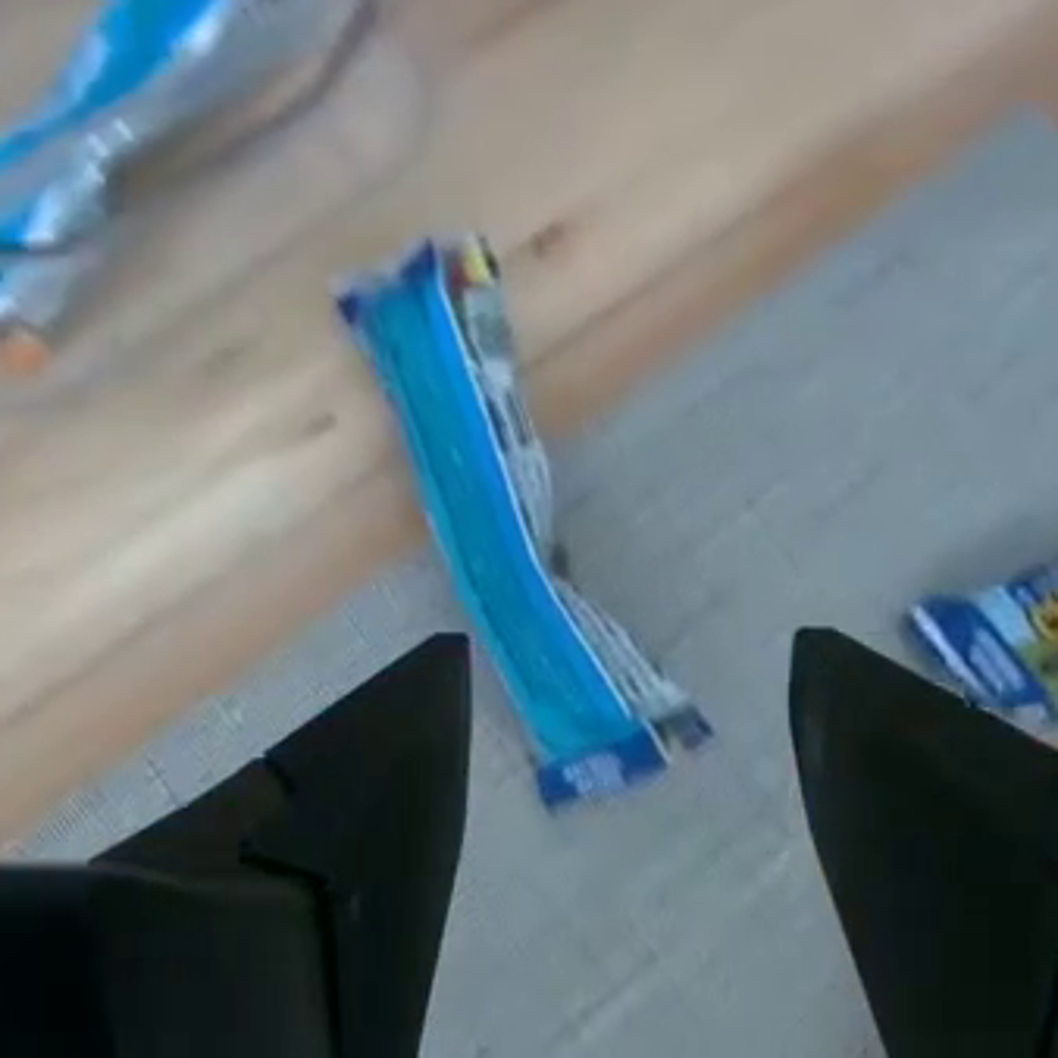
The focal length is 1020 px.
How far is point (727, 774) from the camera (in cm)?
25.0
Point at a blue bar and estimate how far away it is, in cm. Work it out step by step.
Location: (508, 524)
Edge pixels: (394, 261), (635, 781)
Span in pixels = √((635 - 394)² + (781 - 261)²) = 573 px
Physical span ≈ 13.3 cm
Distance from the camera = focal length × physical span / span in pixels = 1020 × 13.3 / 573 = 23.7 cm
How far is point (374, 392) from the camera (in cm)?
24.9
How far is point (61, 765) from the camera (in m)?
0.229
